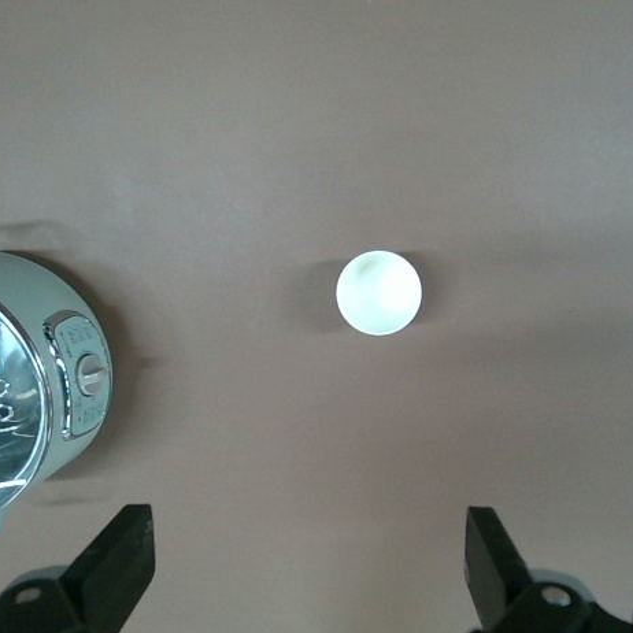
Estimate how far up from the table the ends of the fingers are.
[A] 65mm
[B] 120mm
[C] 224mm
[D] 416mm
D
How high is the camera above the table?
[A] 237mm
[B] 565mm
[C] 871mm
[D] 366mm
B
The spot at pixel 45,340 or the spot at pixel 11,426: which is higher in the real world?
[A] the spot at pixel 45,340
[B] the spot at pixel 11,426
A
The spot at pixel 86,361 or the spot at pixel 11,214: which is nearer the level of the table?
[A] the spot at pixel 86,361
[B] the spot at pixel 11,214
B
